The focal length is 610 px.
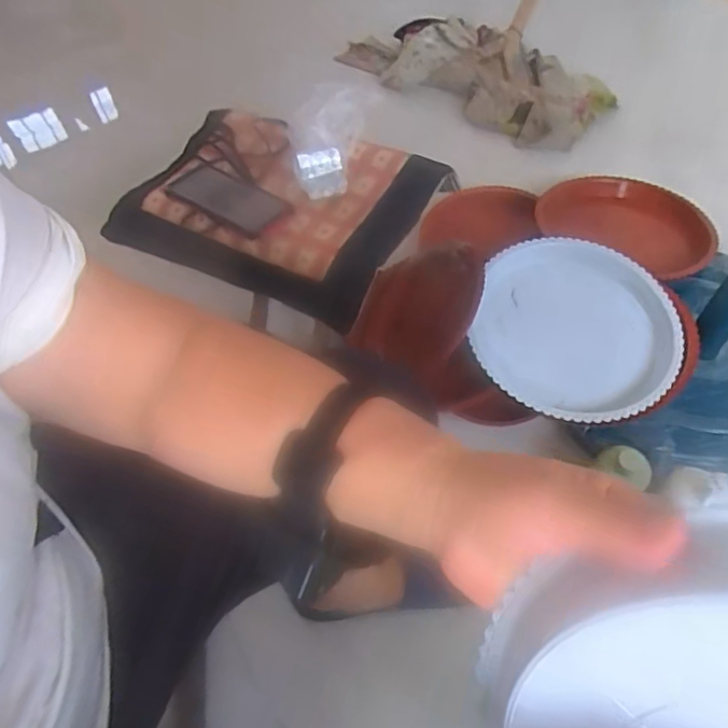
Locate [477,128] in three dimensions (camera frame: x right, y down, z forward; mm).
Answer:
(230, -477, 1228)

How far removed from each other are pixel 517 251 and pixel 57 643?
73.4 centimetres

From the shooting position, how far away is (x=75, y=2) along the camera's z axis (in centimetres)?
171.2

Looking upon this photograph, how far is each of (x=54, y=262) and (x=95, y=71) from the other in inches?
71.19

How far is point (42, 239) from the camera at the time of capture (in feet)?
0.982

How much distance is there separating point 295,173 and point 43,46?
1.426 meters

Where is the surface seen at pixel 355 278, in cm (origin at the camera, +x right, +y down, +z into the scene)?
(-1.0, -10.1, 71.7)

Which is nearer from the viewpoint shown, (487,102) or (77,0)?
(487,102)

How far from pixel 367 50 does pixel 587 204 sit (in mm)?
604

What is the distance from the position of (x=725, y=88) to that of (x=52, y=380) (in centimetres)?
145.7

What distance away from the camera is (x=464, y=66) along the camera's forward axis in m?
1.224

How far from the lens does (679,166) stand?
130.7 cm

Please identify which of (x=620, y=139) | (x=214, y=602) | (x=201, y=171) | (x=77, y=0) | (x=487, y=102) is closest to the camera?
(x=214, y=602)

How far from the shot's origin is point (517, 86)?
1.193 m

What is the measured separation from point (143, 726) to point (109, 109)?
1845 mm

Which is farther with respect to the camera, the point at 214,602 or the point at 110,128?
the point at 110,128

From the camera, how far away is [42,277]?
11.68 inches

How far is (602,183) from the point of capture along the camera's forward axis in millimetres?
1089

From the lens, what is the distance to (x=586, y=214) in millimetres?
1091

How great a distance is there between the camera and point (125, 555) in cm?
39.4

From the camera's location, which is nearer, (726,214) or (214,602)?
(214,602)

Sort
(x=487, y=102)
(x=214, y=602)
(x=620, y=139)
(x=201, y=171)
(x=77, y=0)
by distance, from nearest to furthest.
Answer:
(x=214, y=602)
(x=201, y=171)
(x=487, y=102)
(x=620, y=139)
(x=77, y=0)

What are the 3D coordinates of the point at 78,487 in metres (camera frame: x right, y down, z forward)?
(-0.180, 0.077, 0.381)
